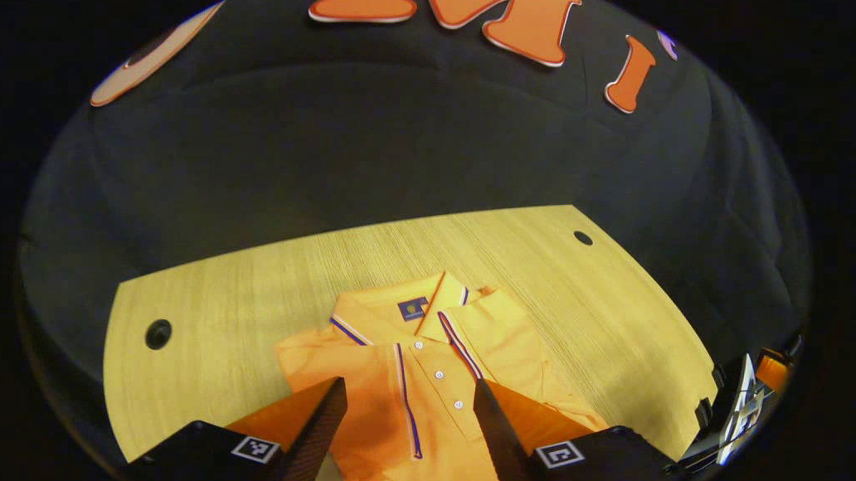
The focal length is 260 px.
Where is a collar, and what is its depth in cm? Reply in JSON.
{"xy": [367, 313], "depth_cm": 32.6}
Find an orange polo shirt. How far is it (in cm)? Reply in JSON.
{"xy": [425, 334], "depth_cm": 30.8}
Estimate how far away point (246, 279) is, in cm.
35.4
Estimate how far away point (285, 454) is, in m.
0.07
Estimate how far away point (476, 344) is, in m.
0.30
